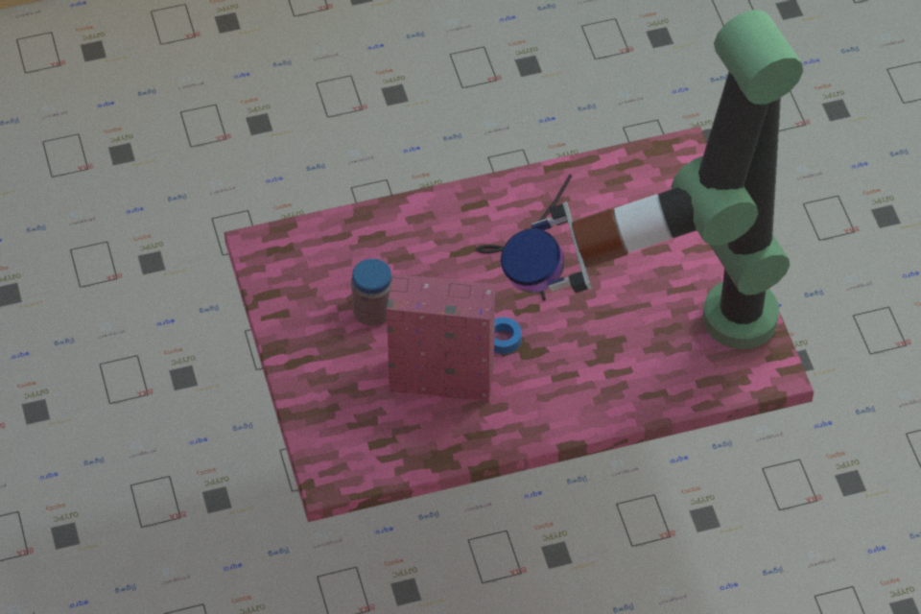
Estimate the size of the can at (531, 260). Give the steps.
Physical span ~ 8.6 cm
Edge pixels: (510, 282), (554, 237)
Span in pixels = sqrt((554 - 510)**2 + (282 - 237)**2) = 63 px
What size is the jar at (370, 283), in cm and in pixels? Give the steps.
Physical span ~ 10.3 cm
Edge pixels: (365, 323), (374, 258)
Span in pixels = sqrt((374 - 365)**2 + (323 - 258)**2) = 66 px
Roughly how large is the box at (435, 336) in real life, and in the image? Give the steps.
Physical span ~ 15.2 cm
Edge pixels: (388, 332), (493, 342)
Span in pixels = sqrt((493 - 388)**2 + (342 - 332)**2) = 105 px
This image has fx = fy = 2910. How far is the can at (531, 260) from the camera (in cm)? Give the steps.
Distance = focal length * physical span / span in pixels = 2910 * 8.6 / 63 = 397.2 cm
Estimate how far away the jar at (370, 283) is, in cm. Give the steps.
Distance = focal length * physical span / span in pixels = 2910 * 10.3 / 66 = 454.1 cm
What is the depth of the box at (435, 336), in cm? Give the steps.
Distance = focal length * physical span / span in pixels = 2910 * 15.2 / 105 = 421.3 cm
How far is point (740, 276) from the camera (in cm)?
420.2
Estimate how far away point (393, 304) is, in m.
4.15
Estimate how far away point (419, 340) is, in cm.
419.6
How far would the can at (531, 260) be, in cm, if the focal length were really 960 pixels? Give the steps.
Distance = focal length * physical span / span in pixels = 960 * 8.6 / 63 = 131.0 cm
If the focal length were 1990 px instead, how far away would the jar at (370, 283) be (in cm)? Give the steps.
Distance = focal length * physical span / span in pixels = 1990 * 10.3 / 66 = 310.6 cm
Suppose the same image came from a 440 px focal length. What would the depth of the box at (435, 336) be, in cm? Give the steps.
Distance = focal length * physical span / span in pixels = 440 * 15.2 / 105 = 63.7 cm
